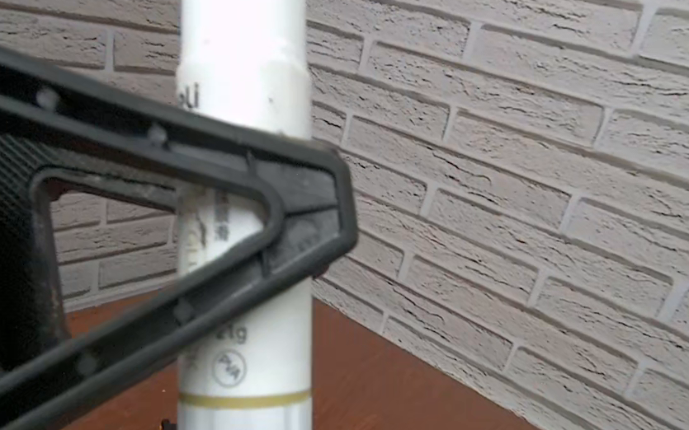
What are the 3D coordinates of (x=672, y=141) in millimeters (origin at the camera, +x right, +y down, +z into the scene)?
(336, -66, 595)

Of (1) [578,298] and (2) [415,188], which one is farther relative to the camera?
(2) [415,188]

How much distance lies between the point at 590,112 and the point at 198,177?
0.629m

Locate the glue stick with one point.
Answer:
(243,33)

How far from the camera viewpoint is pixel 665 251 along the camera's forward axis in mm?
603

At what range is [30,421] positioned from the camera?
0.231 feet

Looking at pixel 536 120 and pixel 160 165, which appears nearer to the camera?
pixel 160 165

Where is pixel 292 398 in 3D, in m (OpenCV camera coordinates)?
(-0.009, 0.030, 0.093)

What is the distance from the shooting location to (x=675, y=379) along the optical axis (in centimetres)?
60.1

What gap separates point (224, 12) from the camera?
101 millimetres

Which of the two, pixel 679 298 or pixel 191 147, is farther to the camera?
pixel 679 298

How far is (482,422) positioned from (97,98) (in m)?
0.627

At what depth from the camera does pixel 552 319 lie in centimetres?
67.2

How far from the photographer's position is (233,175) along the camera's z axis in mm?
89

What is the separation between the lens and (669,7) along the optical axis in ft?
1.935

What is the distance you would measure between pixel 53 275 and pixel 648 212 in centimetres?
62.8

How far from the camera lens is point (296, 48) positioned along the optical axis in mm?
107

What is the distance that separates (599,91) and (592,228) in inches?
5.46
